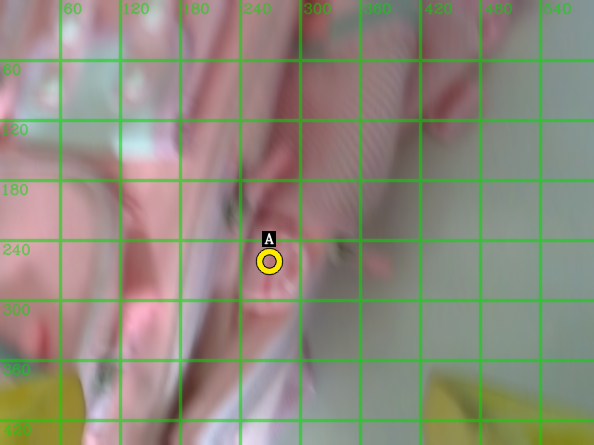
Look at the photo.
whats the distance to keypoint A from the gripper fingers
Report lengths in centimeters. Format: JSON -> {"answer_cm": 10.1}
